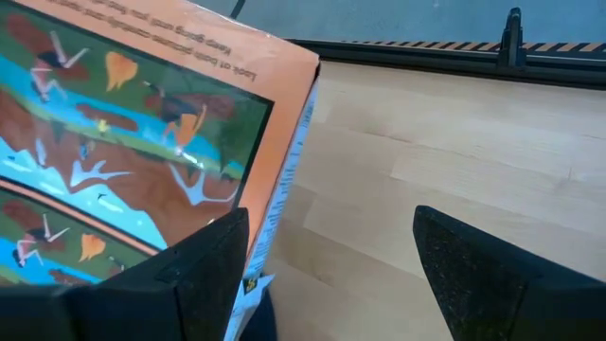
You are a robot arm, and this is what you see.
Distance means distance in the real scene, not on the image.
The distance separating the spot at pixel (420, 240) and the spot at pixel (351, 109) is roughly 33.5 centimeters.
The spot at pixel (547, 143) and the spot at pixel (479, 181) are 7.4 centimeters apart.
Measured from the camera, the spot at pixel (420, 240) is 10.1 centimeters away.
